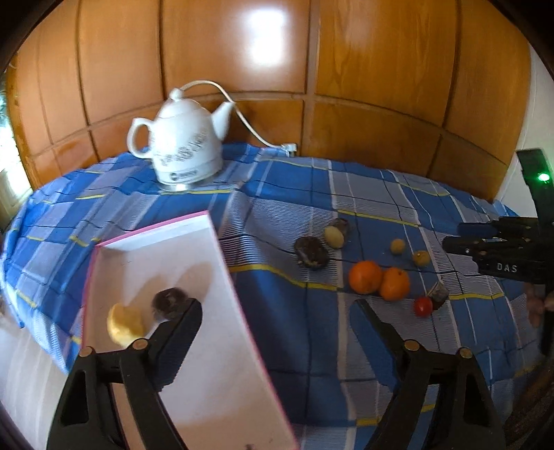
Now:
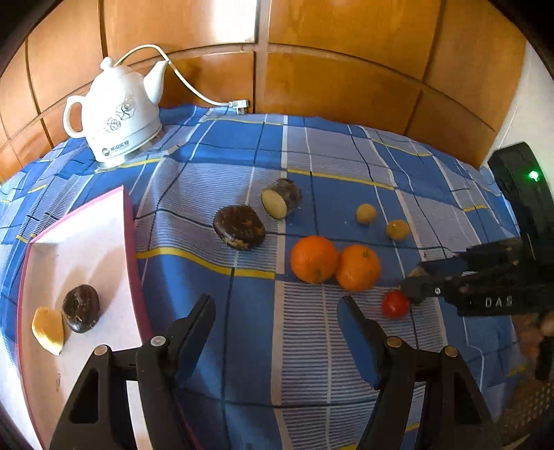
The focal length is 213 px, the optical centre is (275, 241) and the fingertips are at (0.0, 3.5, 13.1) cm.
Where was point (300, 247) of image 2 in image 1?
[356, 268]
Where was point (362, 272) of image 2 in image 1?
[398, 286]
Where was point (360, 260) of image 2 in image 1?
[397, 277]
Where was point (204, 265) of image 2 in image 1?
[287, 279]
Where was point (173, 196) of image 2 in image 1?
[252, 225]
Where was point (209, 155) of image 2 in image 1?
[273, 193]
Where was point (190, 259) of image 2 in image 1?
[278, 274]
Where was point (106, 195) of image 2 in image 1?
[188, 216]
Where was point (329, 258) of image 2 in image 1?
[377, 275]
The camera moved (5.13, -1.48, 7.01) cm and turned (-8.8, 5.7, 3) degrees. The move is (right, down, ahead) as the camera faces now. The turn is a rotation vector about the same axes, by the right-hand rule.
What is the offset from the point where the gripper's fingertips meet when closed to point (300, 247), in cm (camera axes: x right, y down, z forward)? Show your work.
In image 1: (356, 268)
Lens distortion: too large to triangulate
Estimated depth ≈ 17.0 cm
Right of the camera = (x − centre x) × depth ÷ focal length = (300 − 275) × 17.0 ÷ 213 = 2.0 cm
Down from the camera = (y − centre y) × depth ÷ focal length = (247 − 241) × 17.0 ÷ 213 = 0.5 cm
From the fingertips = (right, down, depth) − fingertips = (2.0, 0.5, 17.0) − (0.0, 3.5, 13.1) = (2.0, -3.0, 3.9) cm
Between the fingers? no
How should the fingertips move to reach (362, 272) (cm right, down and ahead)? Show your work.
In image 1: (398, 286)
Lens distortion: too large to triangulate
Estimated depth ≈ 16.3 cm
Right of the camera ≈ 7.1 cm
Down from the camera ≈ 2.6 cm
From the fingertips = (right, down, depth) − fingertips = (7.1, 2.6, 16.3) − (0.0, 3.5, 13.1) = (7.1, -0.9, 3.2) cm
Between the fingers? no
